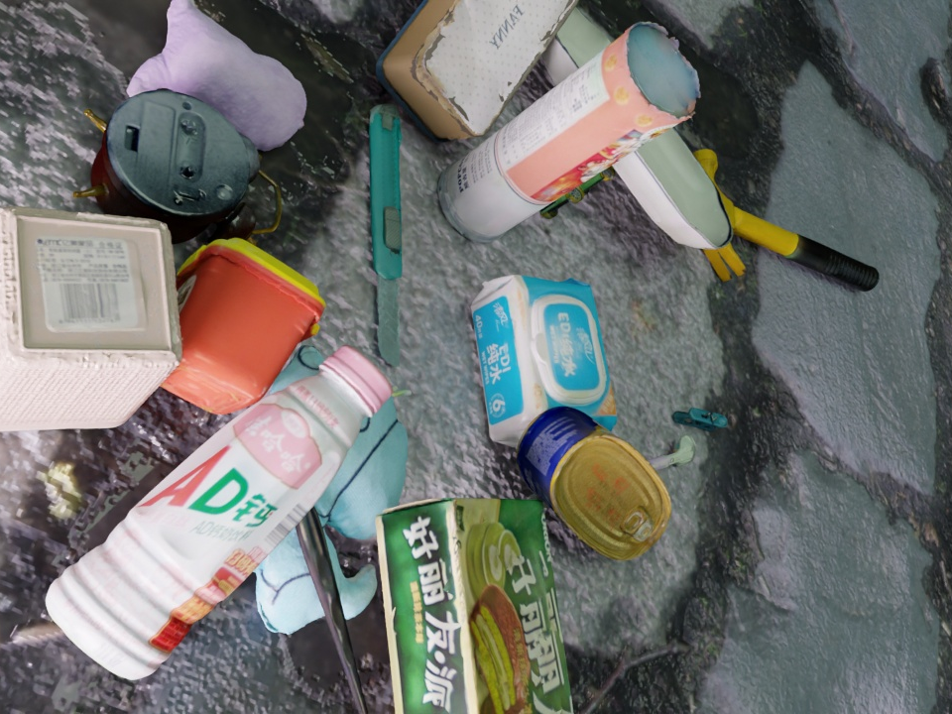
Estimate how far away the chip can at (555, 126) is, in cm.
65.7
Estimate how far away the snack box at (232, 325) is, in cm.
52.9
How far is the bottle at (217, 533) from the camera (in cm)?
48.4
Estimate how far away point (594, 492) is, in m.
0.640
